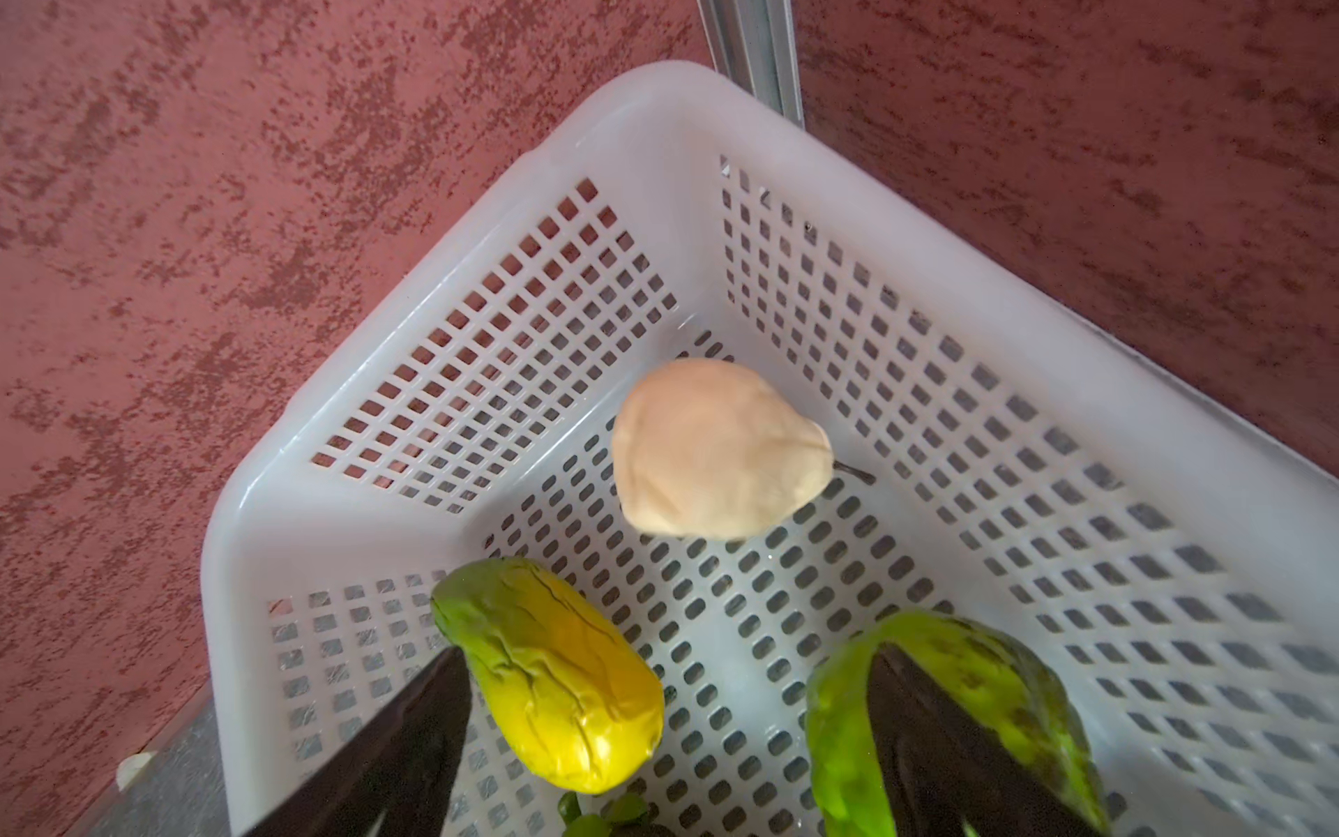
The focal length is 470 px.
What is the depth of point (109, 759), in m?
0.33
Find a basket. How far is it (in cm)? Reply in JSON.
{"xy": [651, 115], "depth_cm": 17.2}
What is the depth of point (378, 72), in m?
0.18
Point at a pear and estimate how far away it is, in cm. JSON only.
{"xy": [716, 450], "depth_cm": 16.8}
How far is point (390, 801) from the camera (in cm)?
7.0
